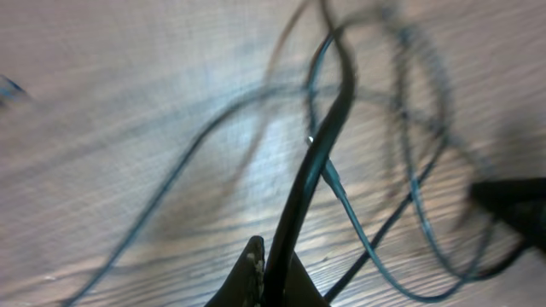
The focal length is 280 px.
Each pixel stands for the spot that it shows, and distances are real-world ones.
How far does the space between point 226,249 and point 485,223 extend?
0.220m

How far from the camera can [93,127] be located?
0.183 m

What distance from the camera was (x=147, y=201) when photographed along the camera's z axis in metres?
0.186

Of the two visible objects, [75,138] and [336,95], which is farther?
[336,95]

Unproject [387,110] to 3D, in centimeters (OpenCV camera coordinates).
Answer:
(9.2, -3.6, 22.5)

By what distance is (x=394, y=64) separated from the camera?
9.00 inches

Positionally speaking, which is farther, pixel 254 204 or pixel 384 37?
pixel 384 37

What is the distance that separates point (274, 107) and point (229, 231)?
0.096 m

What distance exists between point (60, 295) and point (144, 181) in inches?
3.40

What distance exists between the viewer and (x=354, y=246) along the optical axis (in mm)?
213

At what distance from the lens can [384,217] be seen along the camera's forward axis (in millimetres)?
219

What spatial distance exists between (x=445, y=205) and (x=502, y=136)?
0.281 feet

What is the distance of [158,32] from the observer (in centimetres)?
19.4

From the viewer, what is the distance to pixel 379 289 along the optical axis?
8.45 inches

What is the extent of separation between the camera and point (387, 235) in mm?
219

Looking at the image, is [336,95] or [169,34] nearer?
[169,34]

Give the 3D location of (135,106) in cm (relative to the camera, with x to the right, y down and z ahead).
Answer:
(-9.5, -3.3, 18.9)

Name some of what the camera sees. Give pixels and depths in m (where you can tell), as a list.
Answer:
- small plug (331, 174): 0.212 m
- dark strand (328, 128)
